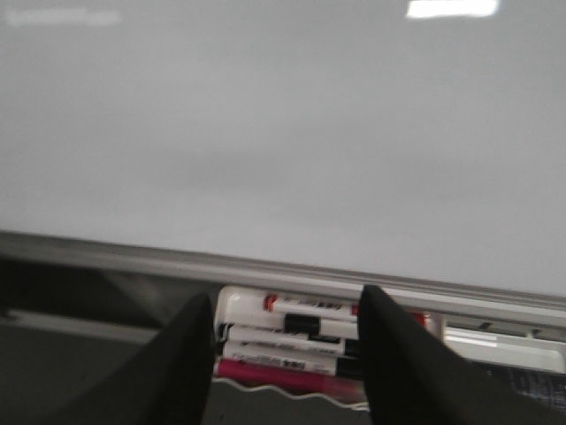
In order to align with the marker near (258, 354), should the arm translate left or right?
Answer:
left
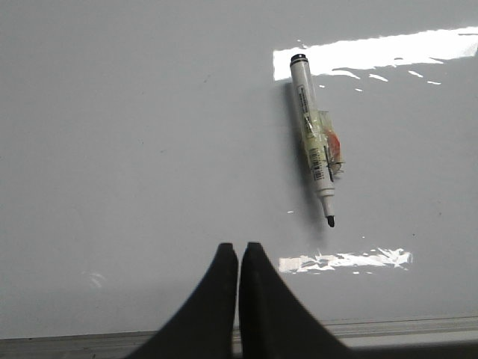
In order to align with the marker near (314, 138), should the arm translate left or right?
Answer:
right
